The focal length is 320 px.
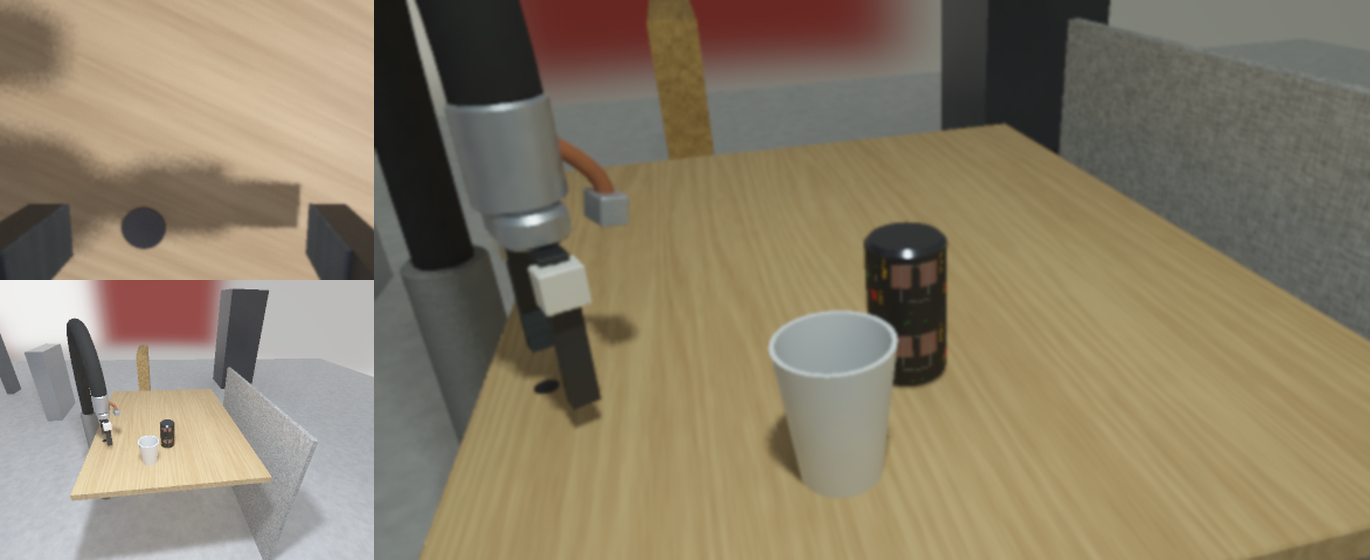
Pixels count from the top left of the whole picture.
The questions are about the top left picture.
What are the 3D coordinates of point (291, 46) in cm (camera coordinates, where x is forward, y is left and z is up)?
(13.1, -4.5, 4.0)

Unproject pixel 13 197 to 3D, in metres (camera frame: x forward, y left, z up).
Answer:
(0.156, 0.078, -0.027)

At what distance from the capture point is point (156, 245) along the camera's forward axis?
0.151 m

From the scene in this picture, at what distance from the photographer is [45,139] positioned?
0.150 metres

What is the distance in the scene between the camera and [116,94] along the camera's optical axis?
14.3 cm

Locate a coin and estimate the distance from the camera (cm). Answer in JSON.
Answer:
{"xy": [142, 228], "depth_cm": 15.0}

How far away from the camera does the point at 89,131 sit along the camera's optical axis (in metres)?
0.147

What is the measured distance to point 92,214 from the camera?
0.154 metres

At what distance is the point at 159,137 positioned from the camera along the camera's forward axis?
14.4cm

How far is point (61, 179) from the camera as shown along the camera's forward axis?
0.152 metres

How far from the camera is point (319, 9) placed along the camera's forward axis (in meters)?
0.128
